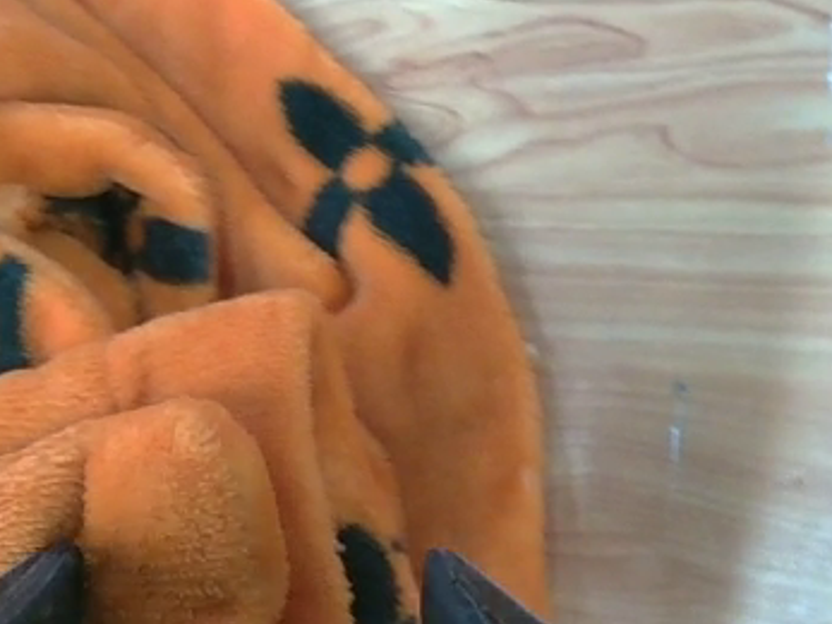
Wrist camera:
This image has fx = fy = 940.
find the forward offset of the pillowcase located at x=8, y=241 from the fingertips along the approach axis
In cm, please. Estimated 5.9 centimeters.
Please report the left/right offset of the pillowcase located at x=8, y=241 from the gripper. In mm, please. Estimate: 45 millimeters left.
